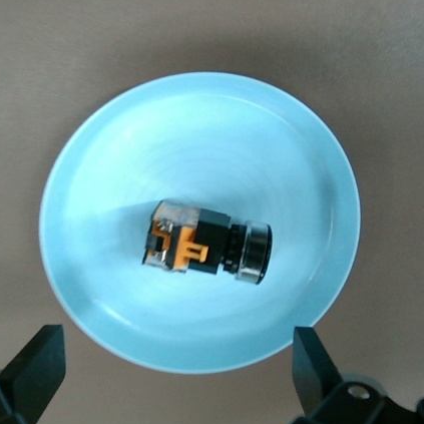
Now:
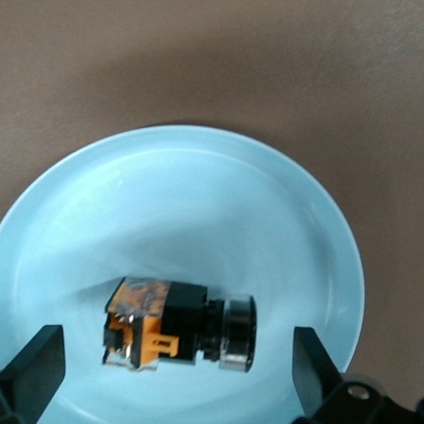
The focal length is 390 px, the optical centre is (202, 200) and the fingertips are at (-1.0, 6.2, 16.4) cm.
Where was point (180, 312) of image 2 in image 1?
[210, 228]
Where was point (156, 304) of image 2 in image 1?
[191, 220]
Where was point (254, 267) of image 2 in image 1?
[270, 204]
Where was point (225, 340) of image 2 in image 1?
[244, 255]
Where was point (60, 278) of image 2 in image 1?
[109, 194]
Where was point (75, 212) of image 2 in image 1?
[124, 142]
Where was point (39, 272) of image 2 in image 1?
[93, 188]
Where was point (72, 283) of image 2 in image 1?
[119, 199]
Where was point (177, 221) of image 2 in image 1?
[210, 157]
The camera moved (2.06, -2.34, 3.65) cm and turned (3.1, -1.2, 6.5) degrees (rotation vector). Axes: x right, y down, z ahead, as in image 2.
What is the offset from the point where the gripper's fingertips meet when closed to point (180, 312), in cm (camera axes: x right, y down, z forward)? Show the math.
Same point in image 1: (210, 228)
Lens distortion: small
Corrected for the turn = (210, 228) rotated by (-3.1, 1.2, -6.5) degrees = (223, 248)
Parallax in y = 248 − 312 = -64 px
Pixels from centre = 248 − 200 = 48 px
Depth = (focal length × move down − pixels from centre × move ahead) / parallax = (390 × (-2.34) − 48 × 3.65) / (-64) = (-912.6 − 175.2) / (-64) = -1087.8 / (-64) = 17.0 cm
Right of the camera = (x − centre x) × depth / focal length = (180 − 202) × 17.0 / 390 = -1.0 cm
Down from the camera = (y − centre y) × depth / focal length = (312 − 200) × 17.0 / 390 = 4.9 cm
Offset = (right, down, depth) − fingertips = (-1.0, 4.9, 17.0) − (-1.0, 6.2, 16.4) = (0.0, -1.3, 0.6) cm
Would the fingertips close on that exact spot? maybe
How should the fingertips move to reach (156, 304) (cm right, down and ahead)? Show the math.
Same point in image 1: (191, 220)
Lens distortion: small
Corrected for the turn = (191, 220) rotated by (-3.1, 1.2, -6.5) degrees = (203, 242)
Parallax in y = 242 − 304 = -62 px
Pixels from centre = 242 − 200 = 42 px
Depth = (focal length × move down − pixels from centre × move ahead) / parallax = (390 × (-2.34) − 42 × 3.65) / (-62) = (-912.6 − 153.3) / (-62) = -1065.9 / (-62) = 17.2 cm
Right of the camera = (x − centre x) × depth / focal length = (156 − 202) × 17.2 / 390 = -2.0 cm
Down from the camera = (y − centre y) × depth / focal length = (304 − 200) × 17.2 / 390 = 4.6 cm
Offset = (right, down, depth) − fingertips = (-2.0, 4.6, 17.2) − (-1.0, 6.2, 16.4) = (-1.0, -1.6, 0.8) cm
Would the fingertips close on that exact spot? maybe
